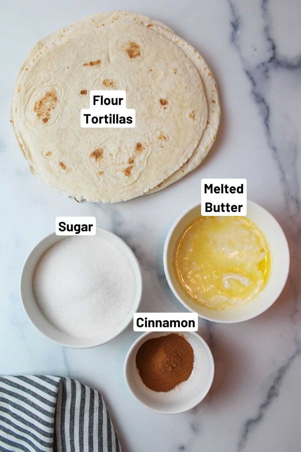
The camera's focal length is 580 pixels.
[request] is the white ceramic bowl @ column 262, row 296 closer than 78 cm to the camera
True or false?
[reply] true
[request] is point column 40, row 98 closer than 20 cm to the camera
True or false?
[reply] false
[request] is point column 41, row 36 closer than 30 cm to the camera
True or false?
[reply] false
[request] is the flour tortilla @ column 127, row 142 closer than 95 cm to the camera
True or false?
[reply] true
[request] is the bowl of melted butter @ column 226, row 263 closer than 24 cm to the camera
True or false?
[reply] false
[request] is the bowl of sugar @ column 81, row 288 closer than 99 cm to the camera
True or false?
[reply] true
